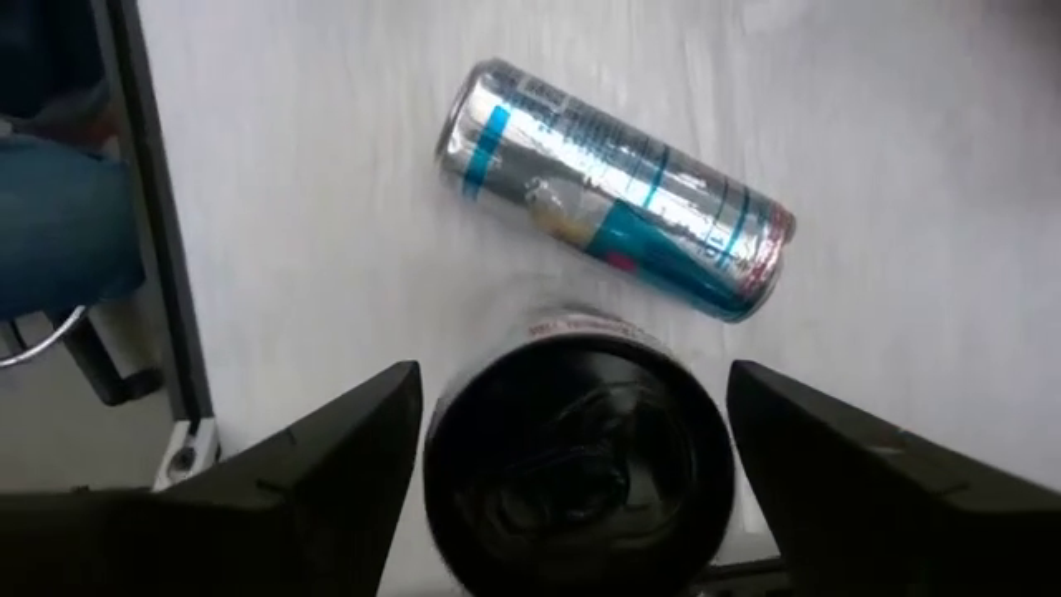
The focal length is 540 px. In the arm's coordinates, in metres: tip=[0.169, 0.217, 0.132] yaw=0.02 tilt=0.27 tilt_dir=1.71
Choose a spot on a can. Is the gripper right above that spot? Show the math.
Can: pixel (569, 168)
Where the gripper would land: (579, 387)
Error right in the picture ~ 0.001 m
Error up in the picture ~ 0.057 m
Picture right, in the arm's axes = (cos(yaw), sin(yaw)) = (cos(0.02), sin(0.02)) = (1.000, 0.020)
Picture up, in the arm's axes = (-sin(yaw), cos(yaw)) = (-0.020, 1.000)
Move = error right * picture right + error up * picture up = 0.001 * (1.000, 0.020) + 0.057 * (-0.020, 1.000) = (0.000, 0.057) m
New position = tip + move = (0.169, 0.217) + (0.000, 0.057) = (0.169, 0.274) m
Distance to move = sqrt(0.000**2 + 0.057**2) = 0.057 m
Lined up (within 0.02 m)? 0.057 >= 0.02, so no
